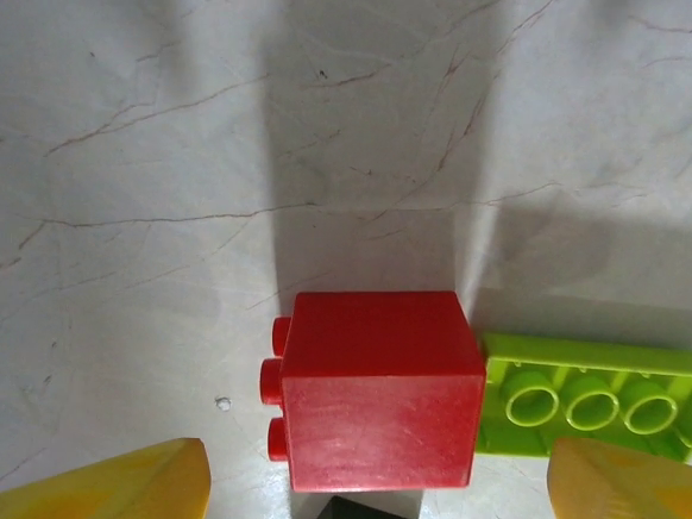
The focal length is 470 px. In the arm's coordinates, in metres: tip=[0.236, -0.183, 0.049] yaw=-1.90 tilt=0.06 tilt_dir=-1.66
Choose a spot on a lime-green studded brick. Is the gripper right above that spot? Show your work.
Lime-green studded brick: at (606, 398)
Spot straight below the gripper: (377, 457)
Gap right in the picture ≈ 0.059 m
Gap up in the picture ≈ -0.004 m
Picture right, in the arm's axes = (cos(yaw), sin(yaw)) = (cos(-1.90), sin(-1.90)) = (-0.323, -0.946)
Picture up, in the arm's axes = (-sin(yaw), cos(yaw)) = (0.946, -0.323)
Move = gap right × picture right + gap up × picture up = 0.059 × (-0.323, -0.946) + (-0.004) × (0.946, -0.323) = (-0.023, -0.055) m
Target = tip + move = (0.236, -0.183) + (-0.023, -0.055) = (0.213, -0.238) m
Distance to move = √((-0.023)² + (-0.055)²) = 0.060 m
Lined up (within 0.02 m)? 0.060 ≥ 0.02, so no
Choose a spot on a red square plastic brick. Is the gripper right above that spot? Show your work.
Red square plastic brick: at (381, 404)
Spot straight below the gripper: (377, 457)
Gap right in the picture ≈ 0.001 m
Gap up in the picture ≈ 0.014 m
Picture right, in the arm's axes = (cos(yaw), sin(yaw)) = (cos(-1.90), sin(-1.90)) = (-0.323, -0.946)
Picture up, in the arm's axes = (-sin(yaw), cos(yaw)) = (0.946, -0.323)
Move = gap right × picture right + gap up × picture up = 0.001 × (-0.323, -0.946) + 0.014 × (0.946, -0.323) = (0.013, -0.005) m
Target = tip + move = (0.236, -0.183) + (0.013, -0.005) = (0.249, -0.188) m
Distance to move = √(0.013² + (-0.005)²) = 0.014 m
Lined up (within 0.02 m)? 0.014 < 0.02, so yes
